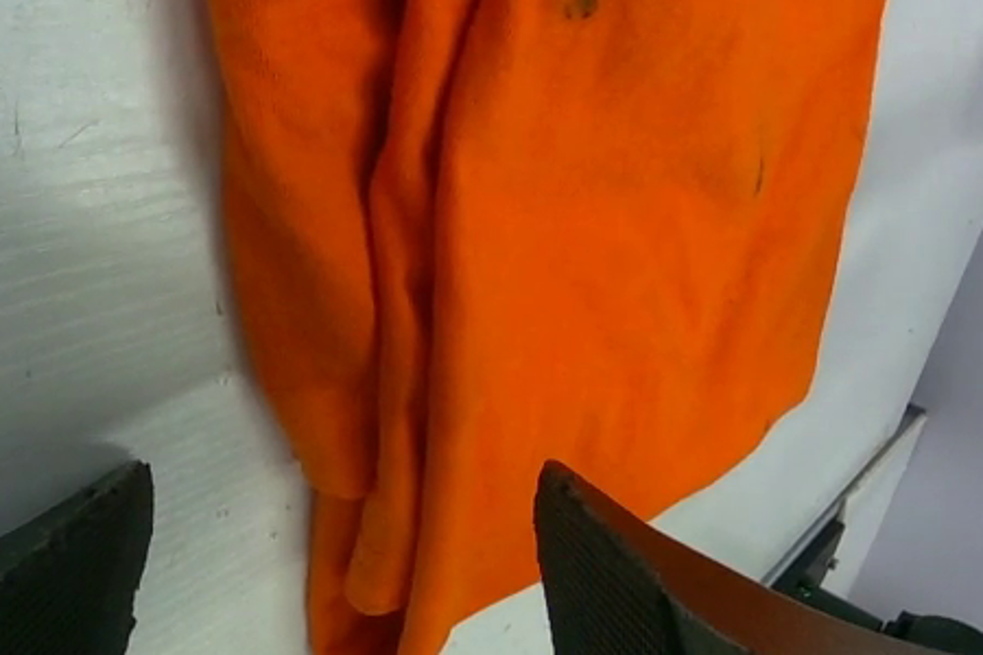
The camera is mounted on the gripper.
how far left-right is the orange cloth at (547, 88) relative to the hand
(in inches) right 1.4 in
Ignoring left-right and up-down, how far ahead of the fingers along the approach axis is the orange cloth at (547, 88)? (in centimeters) roughly 4.6 cm
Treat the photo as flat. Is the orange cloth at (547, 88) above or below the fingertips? above
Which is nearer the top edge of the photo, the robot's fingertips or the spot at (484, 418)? the spot at (484, 418)
